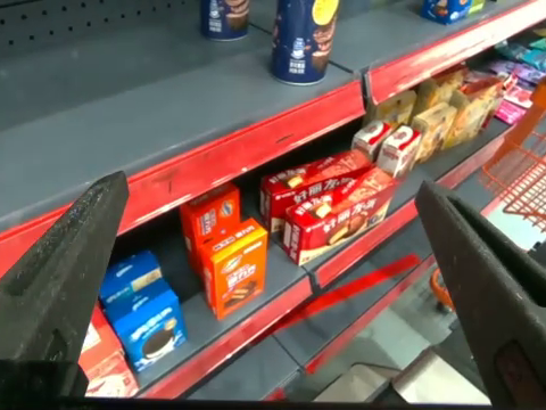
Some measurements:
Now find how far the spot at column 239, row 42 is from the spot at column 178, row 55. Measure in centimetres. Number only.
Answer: 9.0
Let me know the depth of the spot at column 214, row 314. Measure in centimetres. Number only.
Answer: 67.2
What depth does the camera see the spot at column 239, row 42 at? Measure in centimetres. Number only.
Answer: 50.0
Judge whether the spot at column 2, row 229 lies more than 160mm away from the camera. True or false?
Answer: True.
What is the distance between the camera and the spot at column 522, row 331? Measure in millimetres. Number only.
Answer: 82
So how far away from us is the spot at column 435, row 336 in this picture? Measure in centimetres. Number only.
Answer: 130.9
